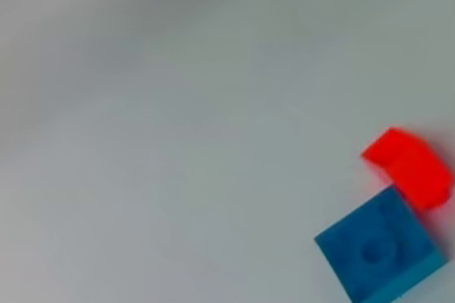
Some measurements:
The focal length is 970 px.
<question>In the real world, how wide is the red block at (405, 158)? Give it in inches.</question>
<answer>about 0.7 in</answer>
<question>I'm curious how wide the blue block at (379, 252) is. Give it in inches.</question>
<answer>about 1.2 in</answer>
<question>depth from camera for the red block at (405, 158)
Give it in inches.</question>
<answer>about 12.7 in</answer>
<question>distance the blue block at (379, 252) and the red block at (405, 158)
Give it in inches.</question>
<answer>about 1.3 in</answer>
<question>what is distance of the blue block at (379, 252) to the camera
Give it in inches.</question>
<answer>about 12.3 in</answer>
